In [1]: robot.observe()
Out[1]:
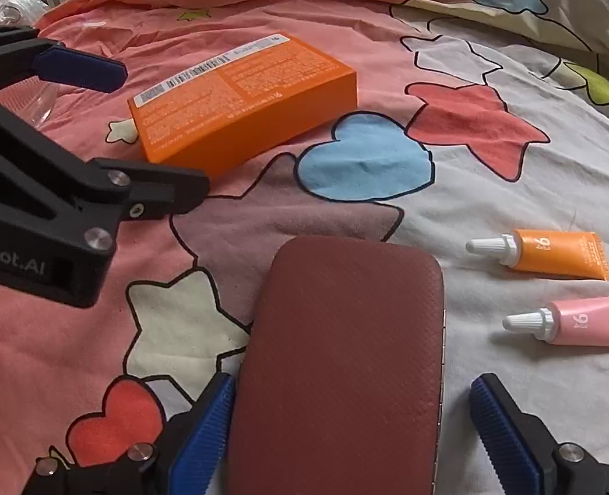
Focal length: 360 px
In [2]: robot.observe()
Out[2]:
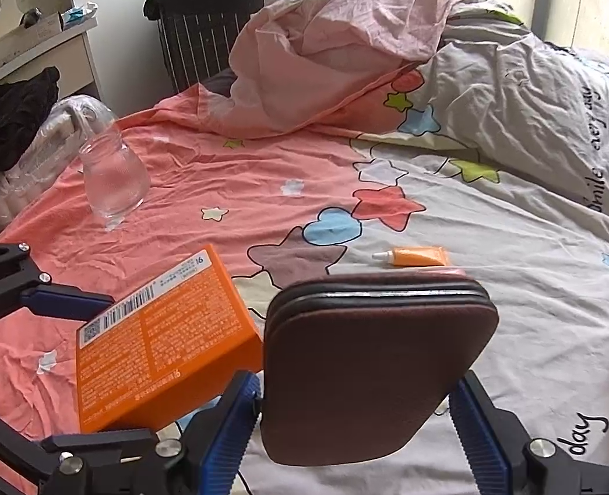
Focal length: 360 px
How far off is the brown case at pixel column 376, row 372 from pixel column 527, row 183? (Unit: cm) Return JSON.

{"result_cm": 41}

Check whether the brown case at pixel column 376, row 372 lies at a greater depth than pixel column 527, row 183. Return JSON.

{"result": false}

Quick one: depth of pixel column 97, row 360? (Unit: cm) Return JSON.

{"result_cm": 15}

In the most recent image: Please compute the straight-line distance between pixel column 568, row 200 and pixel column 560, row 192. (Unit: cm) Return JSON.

{"result_cm": 2}

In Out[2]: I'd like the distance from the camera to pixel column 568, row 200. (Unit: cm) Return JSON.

{"result_cm": 35}

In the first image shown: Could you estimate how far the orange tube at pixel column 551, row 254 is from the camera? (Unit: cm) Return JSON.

{"result_cm": 12}

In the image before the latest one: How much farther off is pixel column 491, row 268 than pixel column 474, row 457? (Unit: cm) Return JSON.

{"result_cm": 3}

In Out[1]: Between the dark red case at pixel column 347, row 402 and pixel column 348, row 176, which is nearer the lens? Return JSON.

{"result": "dark red case at pixel column 347, row 402"}

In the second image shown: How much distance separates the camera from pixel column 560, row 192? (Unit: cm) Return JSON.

{"result_cm": 37}

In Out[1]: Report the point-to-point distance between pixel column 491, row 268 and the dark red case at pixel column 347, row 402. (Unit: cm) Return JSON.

{"result_cm": 8}

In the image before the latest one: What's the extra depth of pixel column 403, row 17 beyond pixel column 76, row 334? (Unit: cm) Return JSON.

{"result_cm": 11}

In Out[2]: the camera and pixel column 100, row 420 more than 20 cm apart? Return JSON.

{"result": false}

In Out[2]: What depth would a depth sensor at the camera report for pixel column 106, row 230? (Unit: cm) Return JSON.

{"result_cm": 43}

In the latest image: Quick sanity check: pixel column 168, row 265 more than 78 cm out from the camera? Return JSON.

{"result": false}

